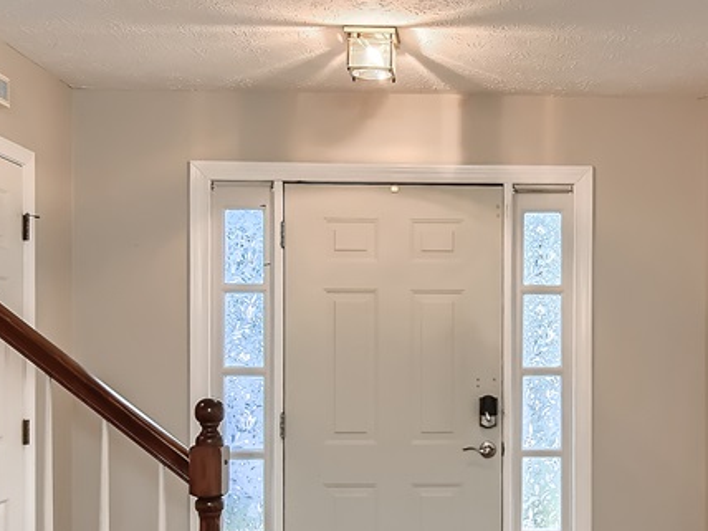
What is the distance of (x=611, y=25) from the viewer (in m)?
3.12

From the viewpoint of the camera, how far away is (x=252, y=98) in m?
4.16

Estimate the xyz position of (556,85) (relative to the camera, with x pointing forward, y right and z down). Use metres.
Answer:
(3.87, 0.77, -0.68)

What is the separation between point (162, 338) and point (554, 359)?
154 centimetres

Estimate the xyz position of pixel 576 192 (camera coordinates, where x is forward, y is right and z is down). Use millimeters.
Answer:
(4034, 891, -288)

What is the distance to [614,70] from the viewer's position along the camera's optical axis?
11.9ft

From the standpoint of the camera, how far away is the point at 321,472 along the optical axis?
406 centimetres

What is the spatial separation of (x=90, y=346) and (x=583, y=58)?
7.10ft

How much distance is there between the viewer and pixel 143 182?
4.18m

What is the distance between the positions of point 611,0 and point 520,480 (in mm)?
1963

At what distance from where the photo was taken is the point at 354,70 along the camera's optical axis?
338 cm

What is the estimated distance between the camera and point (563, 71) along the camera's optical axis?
3.68 meters

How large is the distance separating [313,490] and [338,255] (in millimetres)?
930

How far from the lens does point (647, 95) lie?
400cm

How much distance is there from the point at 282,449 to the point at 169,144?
1268 mm

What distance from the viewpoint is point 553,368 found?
4.03 meters

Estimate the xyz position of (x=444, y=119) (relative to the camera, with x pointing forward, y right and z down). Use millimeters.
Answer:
(4078, 367, -568)

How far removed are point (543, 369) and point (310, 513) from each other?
3.55 ft
